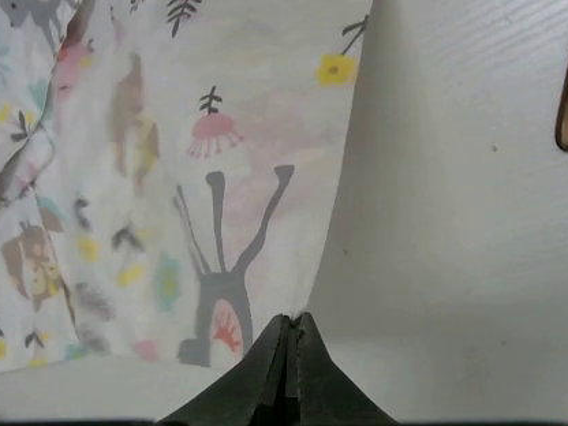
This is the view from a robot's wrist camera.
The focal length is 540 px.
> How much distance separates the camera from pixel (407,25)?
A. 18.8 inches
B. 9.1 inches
B
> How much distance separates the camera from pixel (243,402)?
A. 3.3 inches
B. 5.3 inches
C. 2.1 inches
A
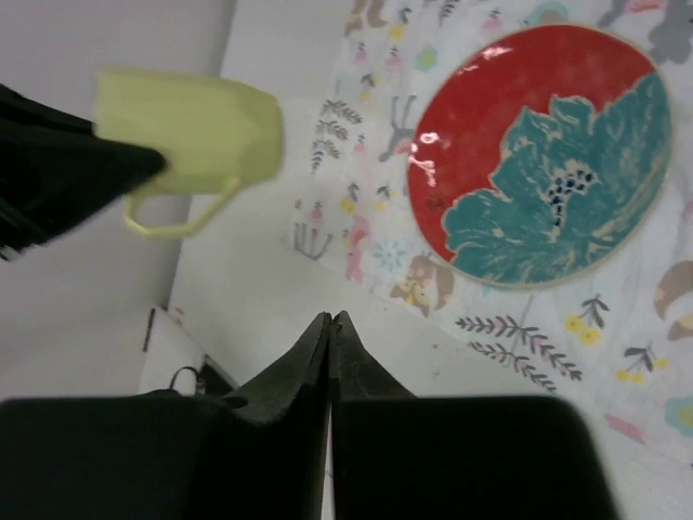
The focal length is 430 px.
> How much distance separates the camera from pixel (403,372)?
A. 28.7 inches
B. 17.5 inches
B
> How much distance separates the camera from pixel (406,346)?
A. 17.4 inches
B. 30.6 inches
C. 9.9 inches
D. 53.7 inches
A
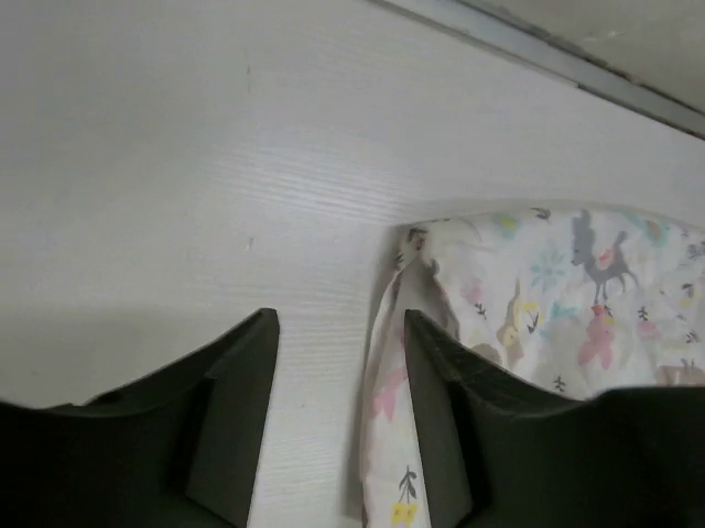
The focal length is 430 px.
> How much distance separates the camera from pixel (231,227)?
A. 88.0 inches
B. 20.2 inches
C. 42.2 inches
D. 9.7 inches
D
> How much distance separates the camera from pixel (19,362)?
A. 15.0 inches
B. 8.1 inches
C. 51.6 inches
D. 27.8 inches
B
